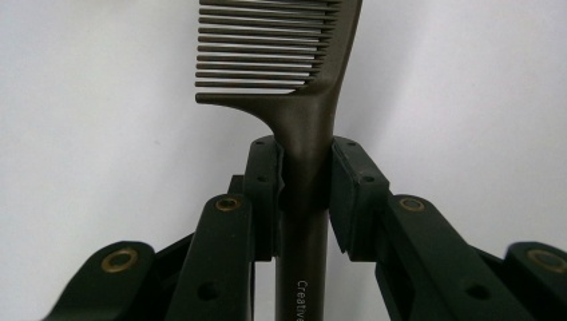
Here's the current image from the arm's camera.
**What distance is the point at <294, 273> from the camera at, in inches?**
3.8

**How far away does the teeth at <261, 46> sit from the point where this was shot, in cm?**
8.5

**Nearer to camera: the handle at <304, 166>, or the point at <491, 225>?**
handle at <304, 166>

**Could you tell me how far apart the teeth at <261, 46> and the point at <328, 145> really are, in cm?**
3.7

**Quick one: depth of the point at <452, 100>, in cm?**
15.0

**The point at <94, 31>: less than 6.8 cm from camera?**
No

